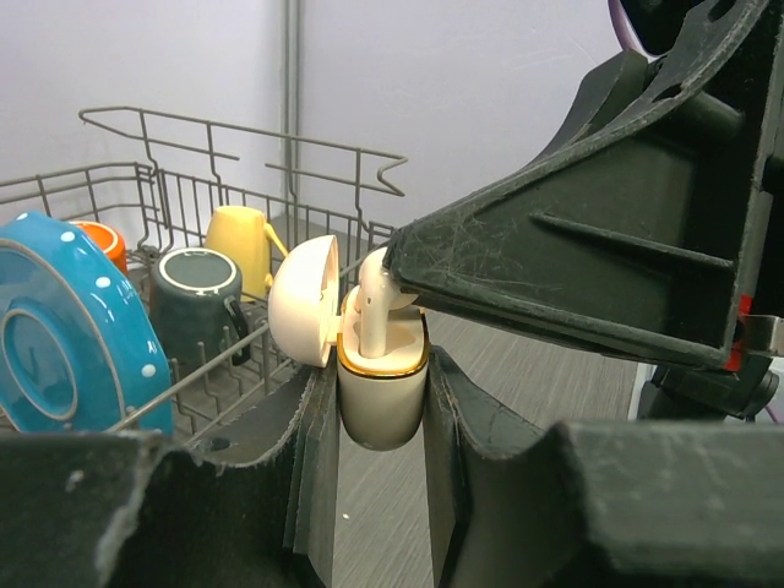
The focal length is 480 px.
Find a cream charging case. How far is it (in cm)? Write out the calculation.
Position in the image: (382, 388)
Endpoints: (290, 253), (421, 417)
Size in the image = sqrt((421 - 290)^2 + (417 - 253)^2) = 210 px
Physical size: about 5.1 cm
Distance from the camera = focal length * physical size / size in the image = 480 * 5.1 / 210 = 11.7 cm
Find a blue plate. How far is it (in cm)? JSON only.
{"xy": [82, 358], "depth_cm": 28.4}
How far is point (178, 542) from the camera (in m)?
0.042
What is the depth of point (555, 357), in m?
0.633
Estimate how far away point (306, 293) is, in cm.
10.6
